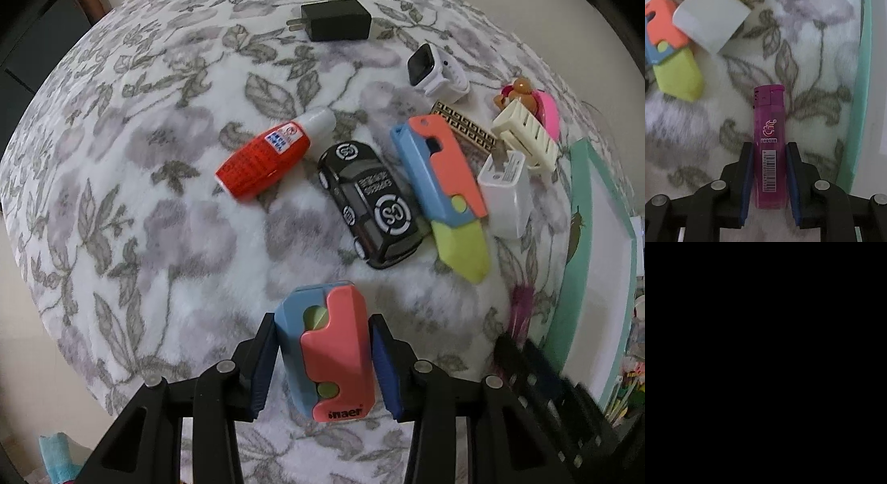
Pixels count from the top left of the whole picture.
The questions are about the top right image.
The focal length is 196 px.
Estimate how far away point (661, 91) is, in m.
0.14
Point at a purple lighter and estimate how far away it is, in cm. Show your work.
Location: (768, 114)
Edge pixels: (754, 147), (785, 146)
Apparent size = √((785 − 754)² + (147 − 146)²) = 31 px
Actual size ≈ 1.8 cm
Depth = focal length × actual size ÷ apparent size = 196 × 1.8 ÷ 31 = 11.4 cm
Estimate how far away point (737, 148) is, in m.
0.13
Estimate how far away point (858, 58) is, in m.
0.13
